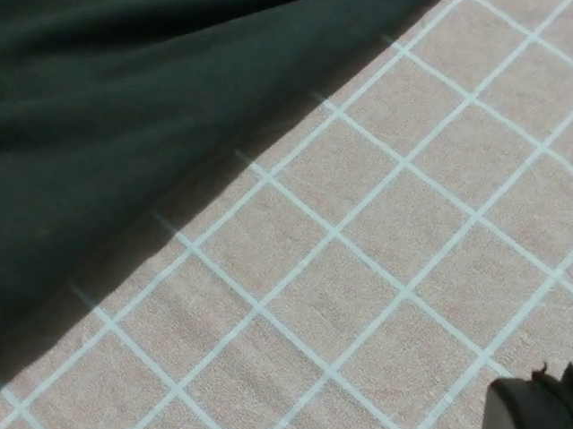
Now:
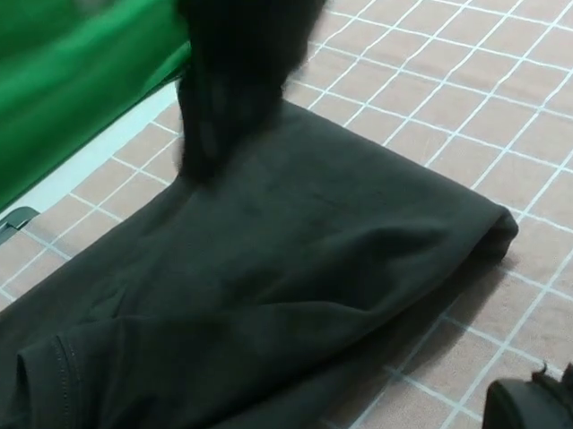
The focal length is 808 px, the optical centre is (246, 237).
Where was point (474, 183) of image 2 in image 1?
out of view
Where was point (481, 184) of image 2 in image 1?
out of view
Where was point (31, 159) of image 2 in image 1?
out of view
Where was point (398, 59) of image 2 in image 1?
out of view
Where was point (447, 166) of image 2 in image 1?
out of view
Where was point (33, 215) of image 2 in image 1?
out of view
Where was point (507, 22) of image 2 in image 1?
out of view
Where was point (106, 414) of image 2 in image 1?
out of view
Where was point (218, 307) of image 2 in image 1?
out of view
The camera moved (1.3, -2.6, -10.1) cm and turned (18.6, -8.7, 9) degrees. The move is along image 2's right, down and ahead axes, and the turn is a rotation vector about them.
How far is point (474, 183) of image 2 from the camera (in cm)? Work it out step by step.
Same point in image 1: out of view, so can't triangulate
Depth: about 55.7 cm
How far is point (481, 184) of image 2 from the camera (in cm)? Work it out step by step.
Same point in image 1: out of view, so can't triangulate
Depth: about 55.5 cm
